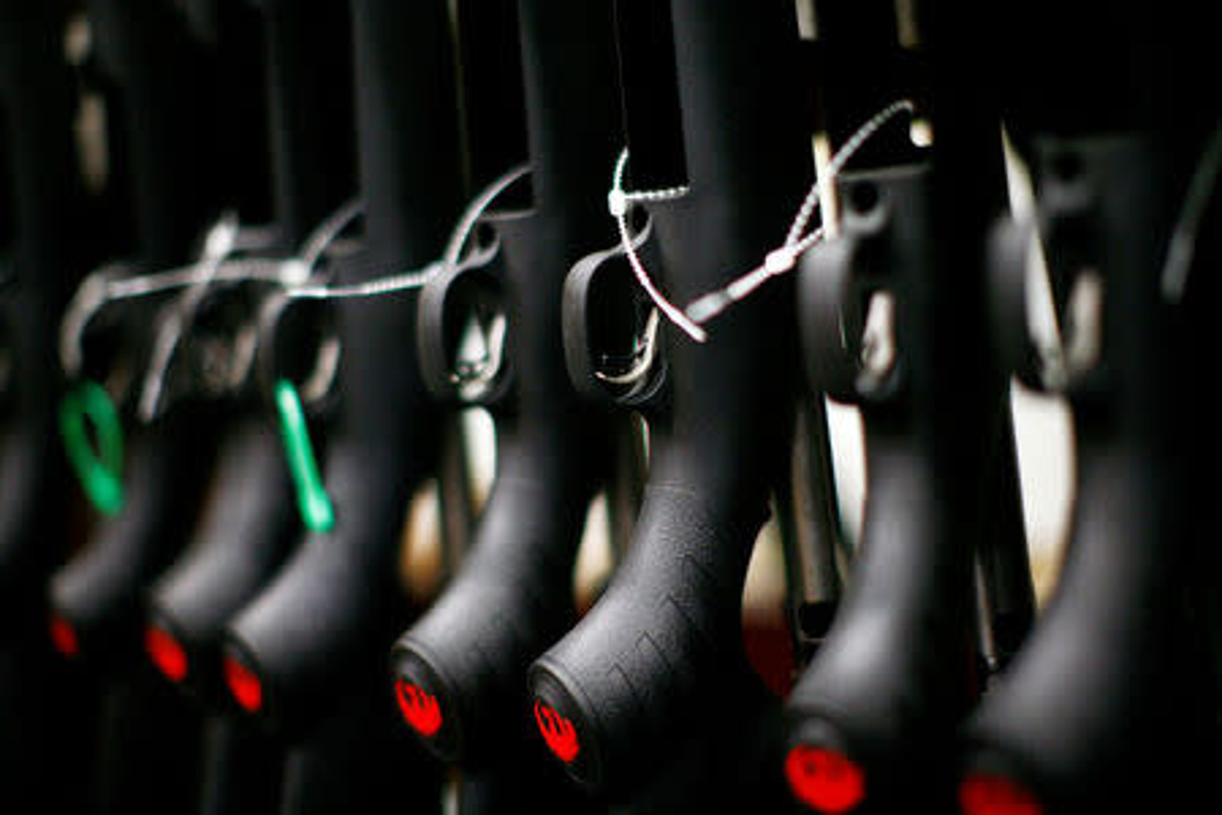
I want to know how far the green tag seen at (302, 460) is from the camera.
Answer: 107.7cm
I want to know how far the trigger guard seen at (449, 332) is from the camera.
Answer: 97.9cm
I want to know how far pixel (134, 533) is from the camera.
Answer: 125.7cm
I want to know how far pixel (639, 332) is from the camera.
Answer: 93.9cm
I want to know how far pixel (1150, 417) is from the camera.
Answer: 78.9cm
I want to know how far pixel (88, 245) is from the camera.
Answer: 133.1cm
